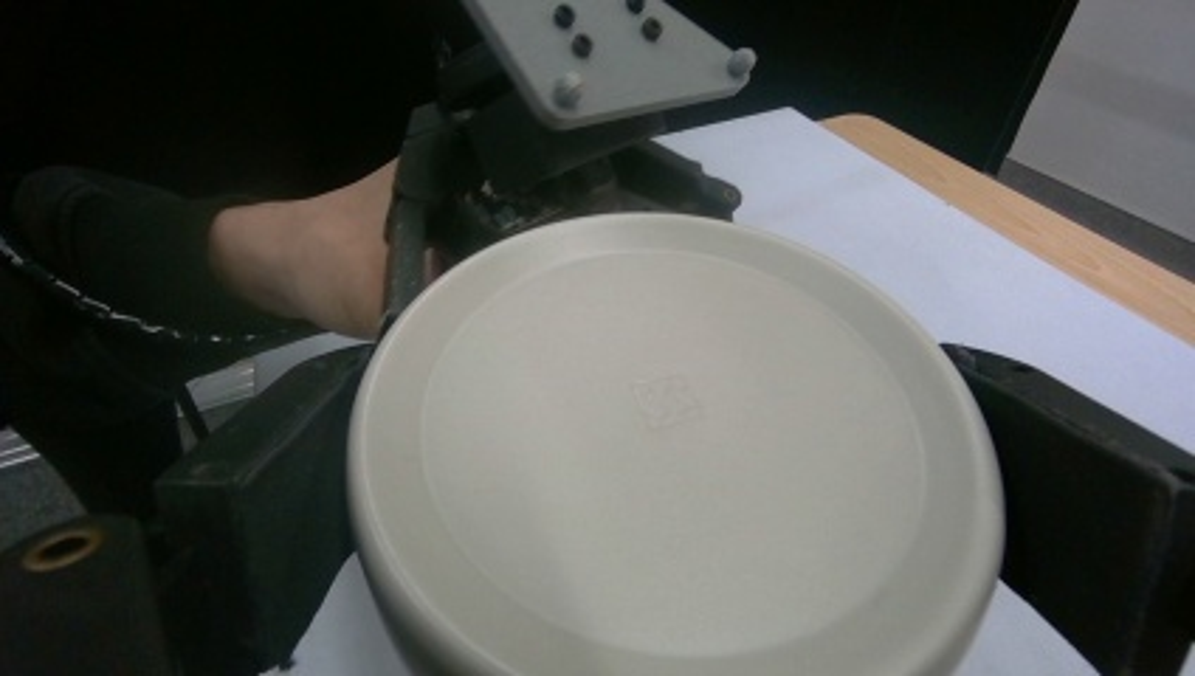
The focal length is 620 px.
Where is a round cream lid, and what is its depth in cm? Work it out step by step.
Pixel: (677, 452)
Edges: (350, 445), (990, 445)
Size in the image = 990 - 350 = 640 px
True size: about 7.6 cm
Distance = focal length * true size / size in the image = 620 * 7.6 / 640 = 7.4 cm
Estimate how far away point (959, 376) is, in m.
0.080
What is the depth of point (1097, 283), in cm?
42.6
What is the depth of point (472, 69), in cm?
14.6
